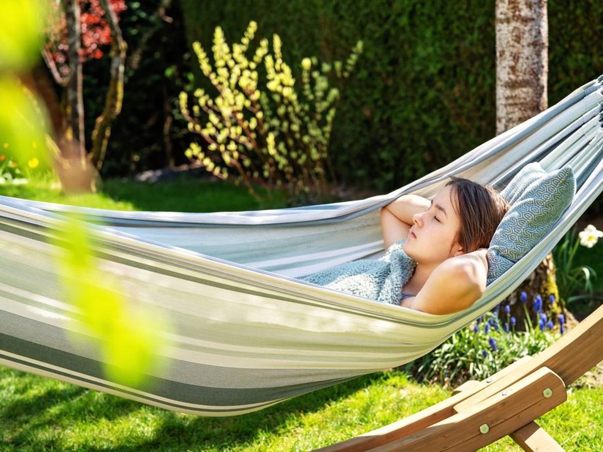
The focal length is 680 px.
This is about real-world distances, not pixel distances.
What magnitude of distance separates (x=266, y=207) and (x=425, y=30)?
1.69m

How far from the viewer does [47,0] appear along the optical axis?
12.7 inches

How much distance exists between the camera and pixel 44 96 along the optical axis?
4.86 meters

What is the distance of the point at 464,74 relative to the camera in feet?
13.7

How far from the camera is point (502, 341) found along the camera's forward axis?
94.2 inches

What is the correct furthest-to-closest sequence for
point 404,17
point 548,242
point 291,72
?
point 291,72, point 404,17, point 548,242

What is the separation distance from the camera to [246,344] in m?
1.50

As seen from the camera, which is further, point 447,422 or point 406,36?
point 406,36

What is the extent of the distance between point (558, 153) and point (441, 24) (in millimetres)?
2383

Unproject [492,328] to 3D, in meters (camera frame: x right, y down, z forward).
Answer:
(0.70, 0.37, 2.46)

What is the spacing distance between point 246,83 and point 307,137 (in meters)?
0.59

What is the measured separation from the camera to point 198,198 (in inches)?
226

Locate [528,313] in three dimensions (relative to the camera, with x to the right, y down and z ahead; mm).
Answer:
(851, 328, 2536)

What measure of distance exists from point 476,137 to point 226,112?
1.59 metres

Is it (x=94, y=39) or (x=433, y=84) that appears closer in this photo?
(x=433, y=84)

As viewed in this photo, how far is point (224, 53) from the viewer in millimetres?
4659

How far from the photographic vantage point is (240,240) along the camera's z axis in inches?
81.7

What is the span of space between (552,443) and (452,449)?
0.23m

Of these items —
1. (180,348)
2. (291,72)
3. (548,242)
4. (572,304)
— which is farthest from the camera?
(291,72)

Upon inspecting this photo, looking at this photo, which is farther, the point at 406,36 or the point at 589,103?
the point at 406,36

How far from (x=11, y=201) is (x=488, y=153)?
1.36m

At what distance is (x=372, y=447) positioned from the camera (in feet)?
5.37

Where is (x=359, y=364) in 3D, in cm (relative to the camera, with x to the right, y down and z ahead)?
(13, 32, 158)
